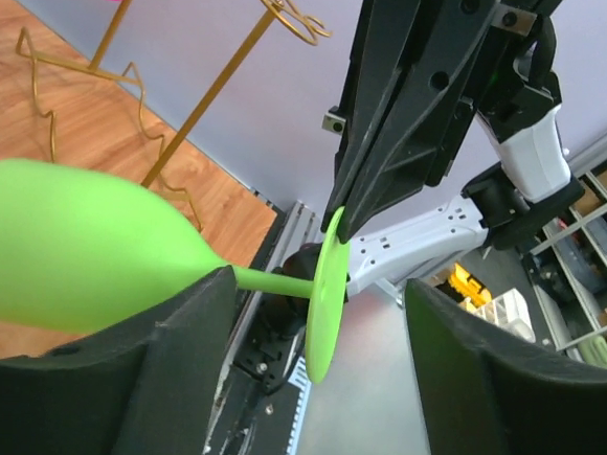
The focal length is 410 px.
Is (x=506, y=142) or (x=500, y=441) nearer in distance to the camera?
(x=500, y=441)

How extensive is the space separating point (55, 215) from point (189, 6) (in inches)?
25.65

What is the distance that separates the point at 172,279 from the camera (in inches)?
6.74

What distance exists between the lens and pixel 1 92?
0.54 m

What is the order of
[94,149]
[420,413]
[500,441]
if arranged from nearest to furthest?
[500,441], [94,149], [420,413]

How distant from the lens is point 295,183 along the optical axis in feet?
2.74

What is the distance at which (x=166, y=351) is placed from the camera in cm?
8.6

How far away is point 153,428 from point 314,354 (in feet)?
0.27

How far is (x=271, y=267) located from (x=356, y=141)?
0.52 m

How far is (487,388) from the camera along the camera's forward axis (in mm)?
73

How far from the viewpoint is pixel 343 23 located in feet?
2.14

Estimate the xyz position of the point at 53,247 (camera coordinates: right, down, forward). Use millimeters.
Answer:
(-96, 8, 160)

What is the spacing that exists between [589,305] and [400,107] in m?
4.76

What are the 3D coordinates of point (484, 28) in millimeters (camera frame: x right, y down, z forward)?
(76, -83, 167)

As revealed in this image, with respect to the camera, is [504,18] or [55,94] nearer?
[504,18]

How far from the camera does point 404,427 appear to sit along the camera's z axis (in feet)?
2.10

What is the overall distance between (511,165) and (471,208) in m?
0.11

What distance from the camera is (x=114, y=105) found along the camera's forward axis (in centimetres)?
66.8

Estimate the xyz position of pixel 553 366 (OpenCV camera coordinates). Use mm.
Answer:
(44, 24, 69)

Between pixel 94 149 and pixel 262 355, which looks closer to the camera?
pixel 262 355

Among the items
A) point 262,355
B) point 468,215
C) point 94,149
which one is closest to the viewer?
point 468,215

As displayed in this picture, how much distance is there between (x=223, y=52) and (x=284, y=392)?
568mm

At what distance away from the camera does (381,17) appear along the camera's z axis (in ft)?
0.58
